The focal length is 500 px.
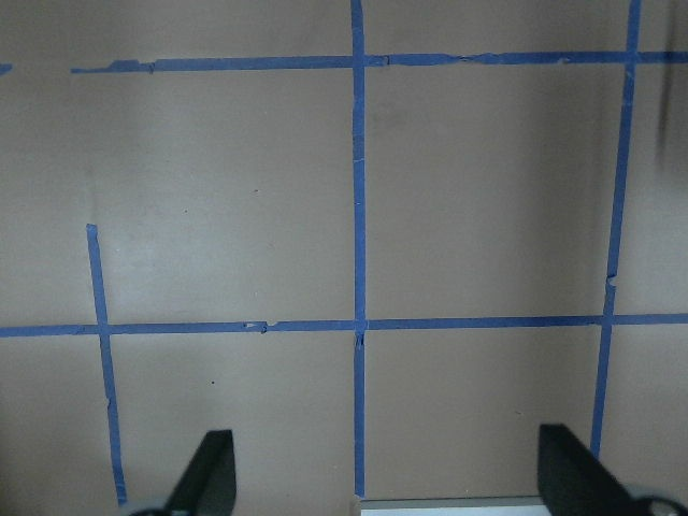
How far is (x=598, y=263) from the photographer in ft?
1.542

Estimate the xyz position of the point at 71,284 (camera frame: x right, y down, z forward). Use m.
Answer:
(-0.258, 0.025, 0.470)

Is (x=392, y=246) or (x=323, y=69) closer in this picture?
(x=323, y=69)

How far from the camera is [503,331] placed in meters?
0.483

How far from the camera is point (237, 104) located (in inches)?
17.30

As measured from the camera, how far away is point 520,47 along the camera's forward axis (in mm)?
432

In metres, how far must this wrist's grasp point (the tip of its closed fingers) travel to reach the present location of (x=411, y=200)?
0.320

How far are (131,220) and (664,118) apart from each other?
0.490 meters

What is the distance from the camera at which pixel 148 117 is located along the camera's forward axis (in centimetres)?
44.1

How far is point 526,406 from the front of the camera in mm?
498

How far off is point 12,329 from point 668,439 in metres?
0.660

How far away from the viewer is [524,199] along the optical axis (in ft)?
1.501

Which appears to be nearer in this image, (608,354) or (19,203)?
(19,203)

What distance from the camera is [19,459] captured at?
1.658 feet

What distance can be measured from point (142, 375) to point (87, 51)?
0.300m

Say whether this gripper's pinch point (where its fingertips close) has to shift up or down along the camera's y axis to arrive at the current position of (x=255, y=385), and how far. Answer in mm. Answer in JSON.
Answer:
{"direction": "down", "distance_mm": 68}

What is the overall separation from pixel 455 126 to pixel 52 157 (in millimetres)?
361

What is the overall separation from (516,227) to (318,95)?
0.709ft

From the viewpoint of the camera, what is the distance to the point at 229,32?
428 mm

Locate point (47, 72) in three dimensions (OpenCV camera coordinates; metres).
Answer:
(-0.260, -0.161, 0.433)

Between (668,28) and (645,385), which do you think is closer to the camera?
(668,28)

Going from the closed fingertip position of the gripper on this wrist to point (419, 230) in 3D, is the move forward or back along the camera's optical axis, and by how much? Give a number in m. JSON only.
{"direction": "forward", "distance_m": 0.302}

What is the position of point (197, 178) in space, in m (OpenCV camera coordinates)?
(-0.135, -0.071, 0.452)

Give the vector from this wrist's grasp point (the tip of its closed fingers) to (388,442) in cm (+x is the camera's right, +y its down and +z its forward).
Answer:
(3.1, 12.8, 34.4)

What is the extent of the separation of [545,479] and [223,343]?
0.385 m
